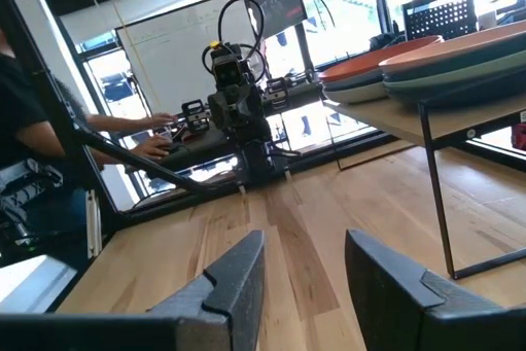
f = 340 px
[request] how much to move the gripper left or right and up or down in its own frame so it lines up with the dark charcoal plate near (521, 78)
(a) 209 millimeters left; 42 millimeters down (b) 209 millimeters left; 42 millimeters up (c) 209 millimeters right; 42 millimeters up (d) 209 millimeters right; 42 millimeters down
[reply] c
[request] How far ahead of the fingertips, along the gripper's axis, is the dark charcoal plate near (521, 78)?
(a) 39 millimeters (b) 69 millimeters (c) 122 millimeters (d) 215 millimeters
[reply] d
